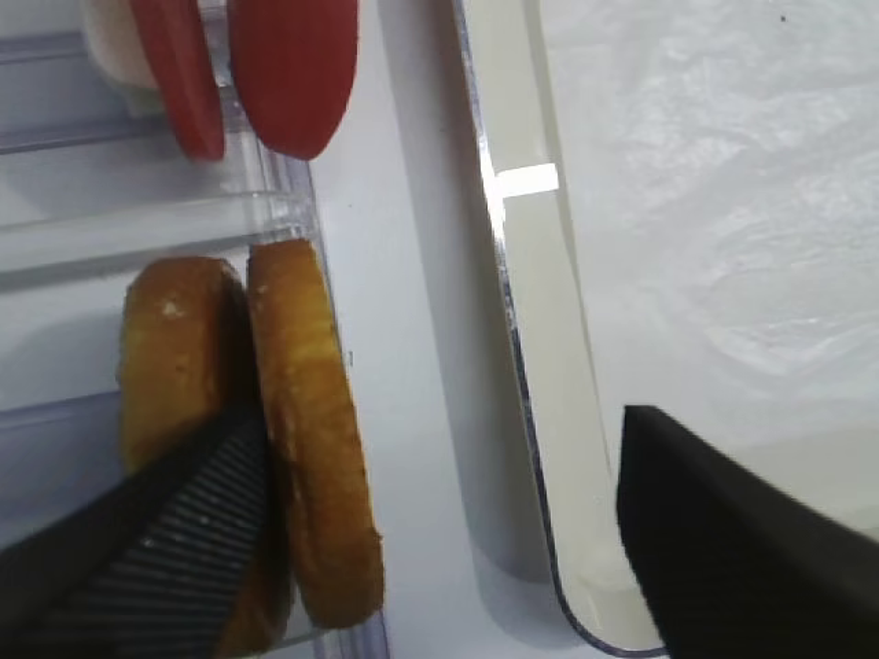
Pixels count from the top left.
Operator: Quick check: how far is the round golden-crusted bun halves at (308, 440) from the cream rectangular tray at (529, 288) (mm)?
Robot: about 128 mm
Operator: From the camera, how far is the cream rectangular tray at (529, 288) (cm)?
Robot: about 23.6 cm
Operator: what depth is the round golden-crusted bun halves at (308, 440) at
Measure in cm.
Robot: about 12.4 cm
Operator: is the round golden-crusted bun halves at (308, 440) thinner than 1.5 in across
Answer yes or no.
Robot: yes
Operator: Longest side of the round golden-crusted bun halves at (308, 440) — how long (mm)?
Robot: about 82 mm
